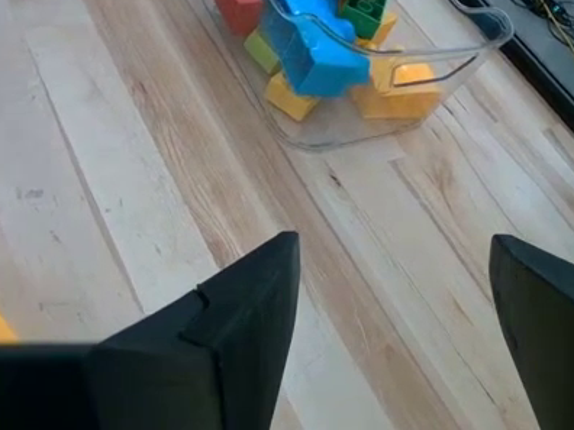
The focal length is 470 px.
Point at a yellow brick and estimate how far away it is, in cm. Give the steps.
Location: (292, 103)
Endpoints: (269, 82), (307, 111)
Apparent size = sqrt((307 - 269)^2 + (111 - 82)^2) = 48 px
Physical size ≈ 3.4 cm
Depth = focal length * physical size / apparent size = 470 * 3.4 / 48 = 33.3 cm
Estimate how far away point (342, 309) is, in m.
0.282
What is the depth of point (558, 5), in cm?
295.2
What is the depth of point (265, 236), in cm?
28.8
